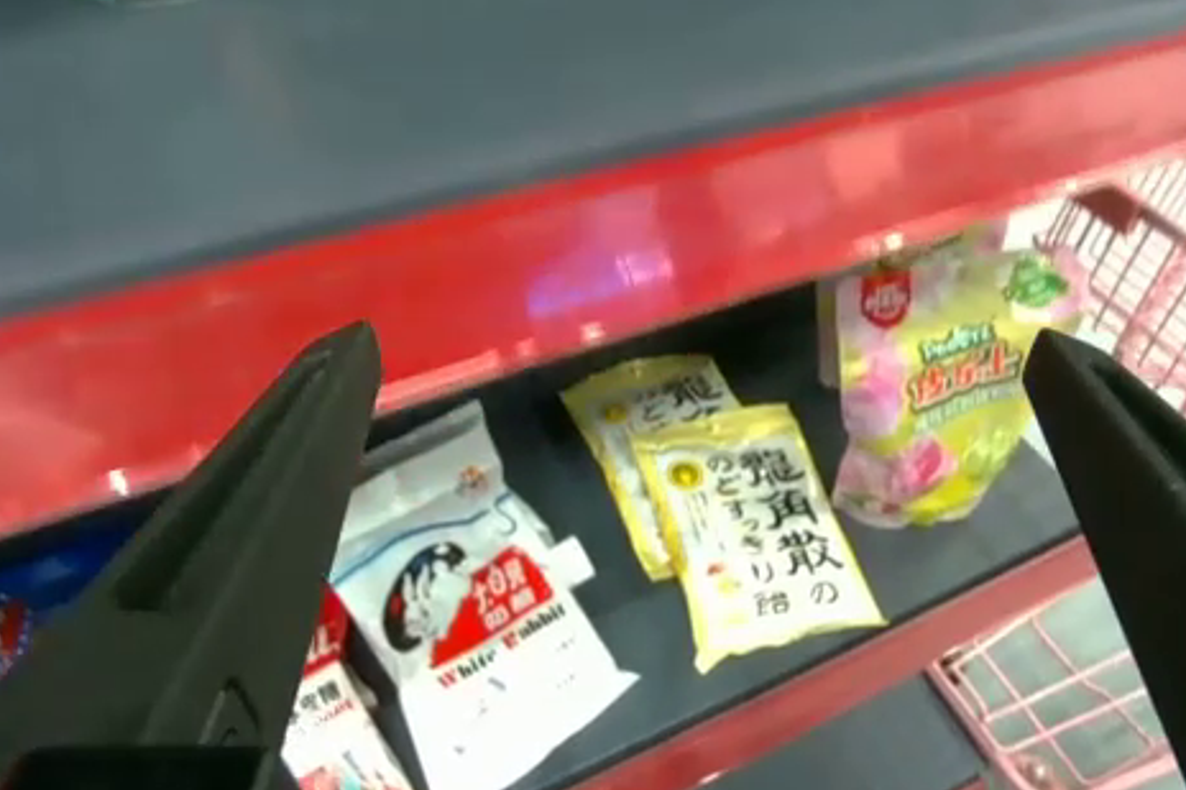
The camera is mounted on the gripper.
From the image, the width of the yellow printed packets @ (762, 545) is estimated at 12.3 centimetres.
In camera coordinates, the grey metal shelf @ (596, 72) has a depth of 22.4 centimetres.
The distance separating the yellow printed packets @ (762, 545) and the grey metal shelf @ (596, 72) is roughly 41.3 centimetres.
